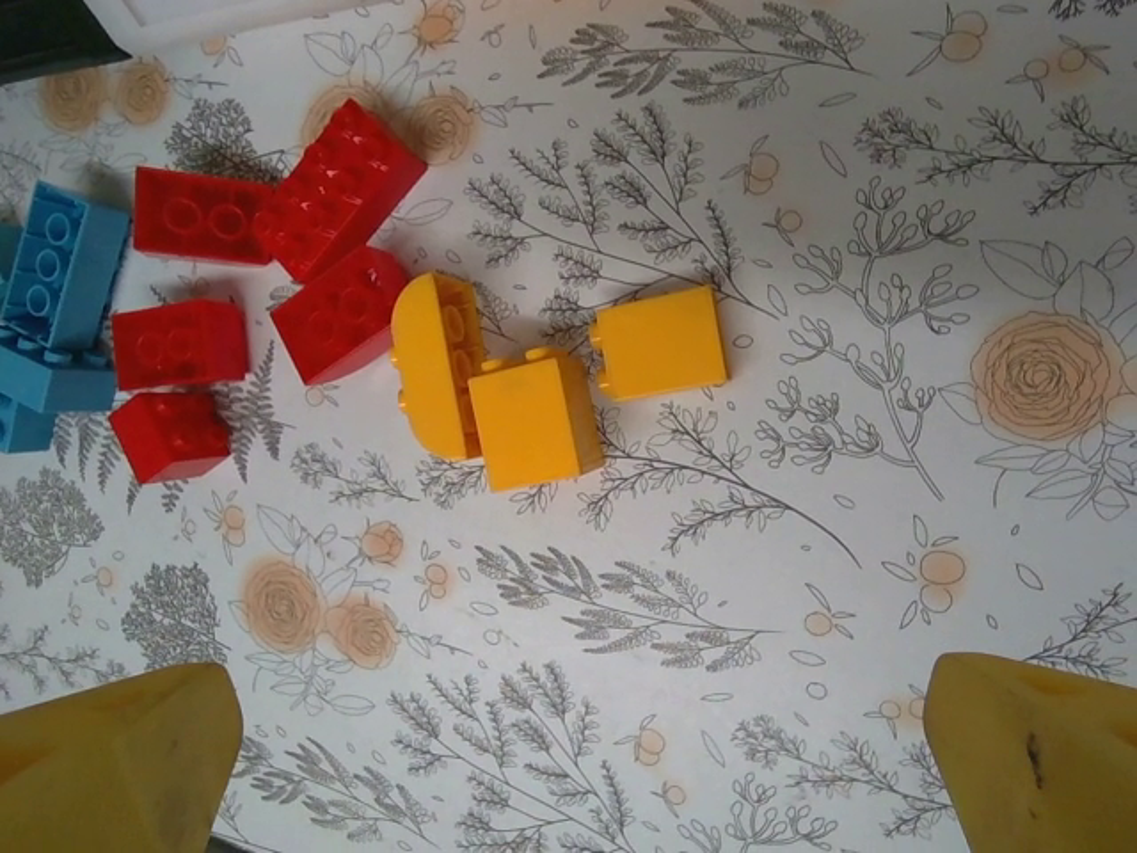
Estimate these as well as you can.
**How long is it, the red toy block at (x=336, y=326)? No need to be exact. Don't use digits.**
Fifty-two millimetres

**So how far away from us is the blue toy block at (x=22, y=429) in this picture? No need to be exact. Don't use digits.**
Three hundred ten millimetres

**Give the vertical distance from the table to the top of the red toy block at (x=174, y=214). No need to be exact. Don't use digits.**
Thirty-three millimetres

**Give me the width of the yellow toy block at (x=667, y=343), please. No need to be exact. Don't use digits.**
Thirty-eight millimetres

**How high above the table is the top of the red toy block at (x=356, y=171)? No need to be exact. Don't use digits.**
Twenty-two millimetres

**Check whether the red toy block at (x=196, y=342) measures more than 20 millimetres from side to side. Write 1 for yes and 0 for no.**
1

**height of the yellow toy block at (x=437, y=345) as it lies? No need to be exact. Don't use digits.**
Thirty-two millimetres

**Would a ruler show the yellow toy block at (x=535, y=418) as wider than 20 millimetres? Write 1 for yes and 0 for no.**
1

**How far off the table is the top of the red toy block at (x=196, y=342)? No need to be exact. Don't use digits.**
Twenty-four millimetres

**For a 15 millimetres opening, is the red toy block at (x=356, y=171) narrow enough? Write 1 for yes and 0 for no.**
0

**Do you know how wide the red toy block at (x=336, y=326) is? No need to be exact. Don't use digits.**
Thirty-five millimetres

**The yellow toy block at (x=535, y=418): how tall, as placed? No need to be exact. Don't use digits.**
Thirty-two millimetres

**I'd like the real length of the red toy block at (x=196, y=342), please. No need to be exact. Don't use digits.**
Fifty-two millimetres

